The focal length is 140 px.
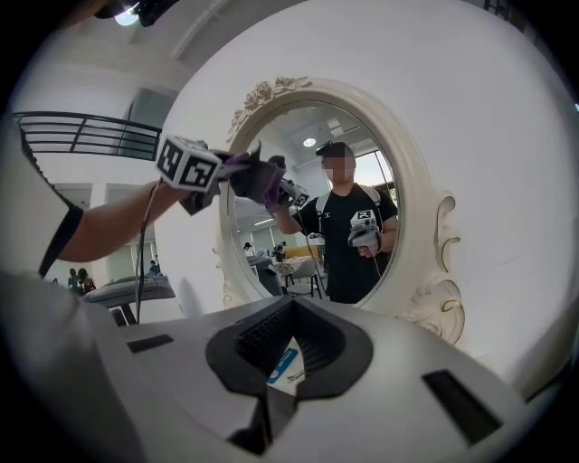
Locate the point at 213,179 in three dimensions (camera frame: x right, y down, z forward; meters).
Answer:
(-0.137, -0.086, 0.209)

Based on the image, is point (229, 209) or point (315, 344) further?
point (229, 209)

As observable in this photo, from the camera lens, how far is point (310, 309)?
7.7 cm

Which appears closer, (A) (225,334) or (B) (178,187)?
(A) (225,334)

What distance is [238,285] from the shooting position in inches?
14.83

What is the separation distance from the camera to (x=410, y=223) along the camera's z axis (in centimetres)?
16.5

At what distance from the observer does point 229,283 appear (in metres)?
0.395

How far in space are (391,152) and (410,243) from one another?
146 mm

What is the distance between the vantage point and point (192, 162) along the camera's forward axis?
0.524 ft

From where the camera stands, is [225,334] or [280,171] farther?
[280,171]

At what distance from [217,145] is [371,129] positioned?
0.470 meters

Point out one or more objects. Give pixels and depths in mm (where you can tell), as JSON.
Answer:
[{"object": "blue-and-white packet", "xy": [282, 364]}, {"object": "cloth", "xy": [258, 176], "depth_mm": 310}, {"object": "mirror", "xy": [272, 245]}]

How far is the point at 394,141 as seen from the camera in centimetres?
16.5

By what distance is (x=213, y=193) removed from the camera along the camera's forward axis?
0.248 meters

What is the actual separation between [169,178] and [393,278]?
38.2 cm

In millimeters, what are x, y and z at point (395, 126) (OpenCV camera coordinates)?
(169, -170, 160)

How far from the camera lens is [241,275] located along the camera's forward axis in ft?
1.262

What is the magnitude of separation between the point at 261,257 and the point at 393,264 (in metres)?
1.144
